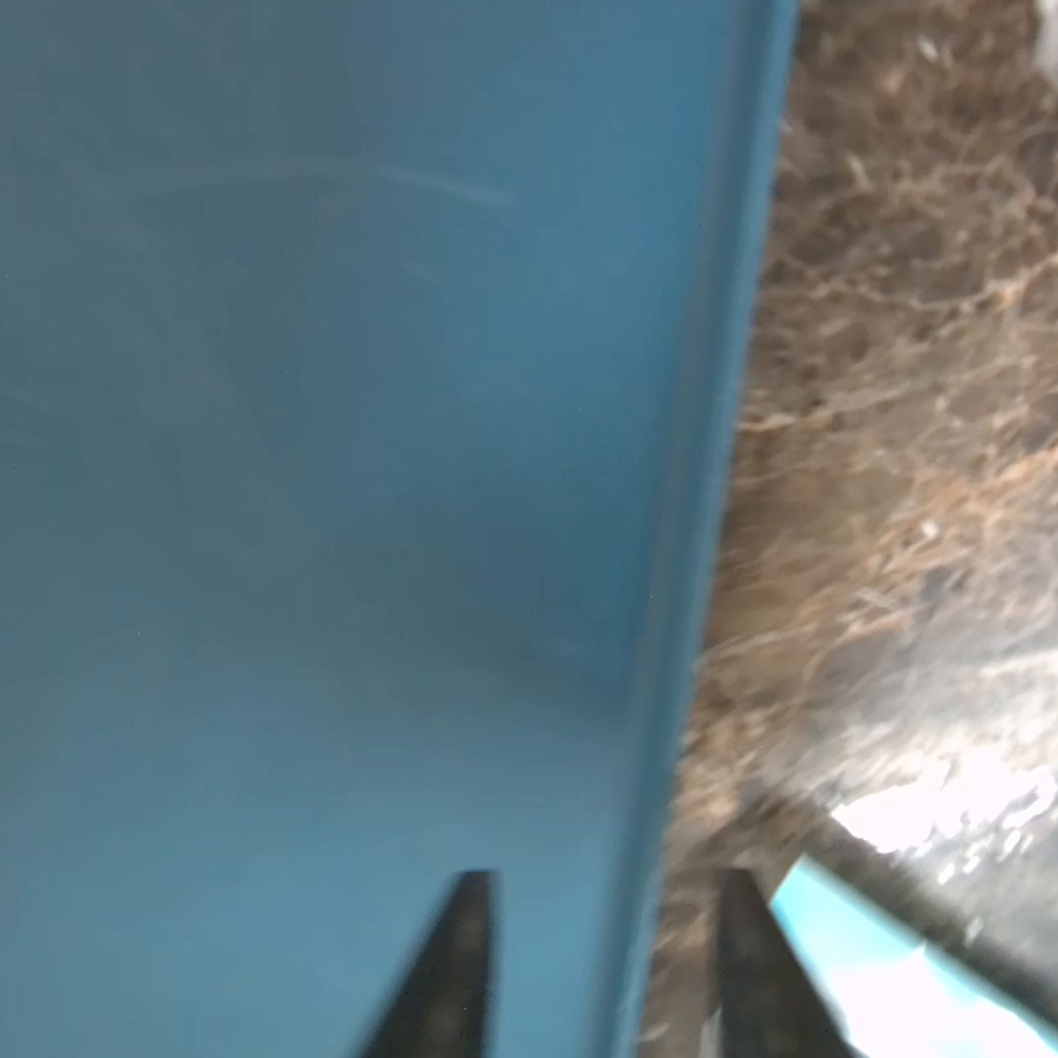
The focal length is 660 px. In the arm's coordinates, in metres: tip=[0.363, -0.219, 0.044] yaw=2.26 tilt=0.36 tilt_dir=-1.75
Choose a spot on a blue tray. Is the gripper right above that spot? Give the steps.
Blue tray: at (210, 290)
Spot straight below the gripper: (643, 785)
Gap right in the image ≈ -0.076 m
Gap up in the image ≈ 0.085 m
Image right, in the arm's axes = (cos(yaw), sin(yaw)) = (cos(2.26), sin(2.26)) = (-0.636, 0.772)
Image up, in the arm's axes = (-sin(yaw), cos(yaw)) = (-0.772, -0.636)
Move = gap right × image right + gap up × image up = -0.076 × (-0.636, 0.772) + 0.085 × (-0.772, -0.636) = (-0.017, -0.113) m
Goal = tip + move = (0.363, -0.219) + (-0.017, -0.113) = (0.346, -0.332) m
Distance to move = √((-0.017)² + (-0.113)²) = 0.114 m
Lined up (within 0.02 m)? 0.114 ≥ 0.02, so no
